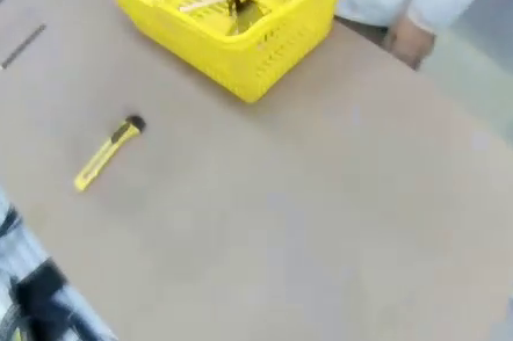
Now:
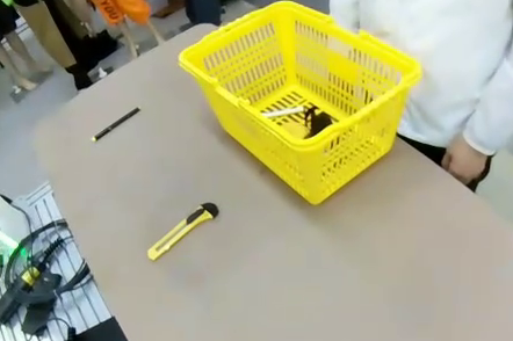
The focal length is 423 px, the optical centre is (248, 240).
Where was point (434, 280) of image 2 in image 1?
[391, 174]
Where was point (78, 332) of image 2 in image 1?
[20, 279]
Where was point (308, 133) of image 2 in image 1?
[234, 24]
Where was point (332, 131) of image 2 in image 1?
[265, 24]
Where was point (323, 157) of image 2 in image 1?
[256, 51]
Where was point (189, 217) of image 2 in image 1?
[114, 135]
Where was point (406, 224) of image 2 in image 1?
[354, 115]
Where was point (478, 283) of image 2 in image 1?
[439, 175]
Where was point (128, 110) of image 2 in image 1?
[34, 29]
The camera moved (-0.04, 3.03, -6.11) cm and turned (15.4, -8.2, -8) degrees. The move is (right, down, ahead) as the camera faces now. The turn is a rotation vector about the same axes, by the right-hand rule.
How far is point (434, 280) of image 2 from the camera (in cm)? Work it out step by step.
Same point in image 1: (391, 174)
Lens distortion: too large to triangulate
Depth by eye: about 58.8 cm
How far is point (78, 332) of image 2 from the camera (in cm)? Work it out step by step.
Same point in image 1: (20, 279)
Lens distortion: too large to triangulate
Depth by eye: about 82.4 cm
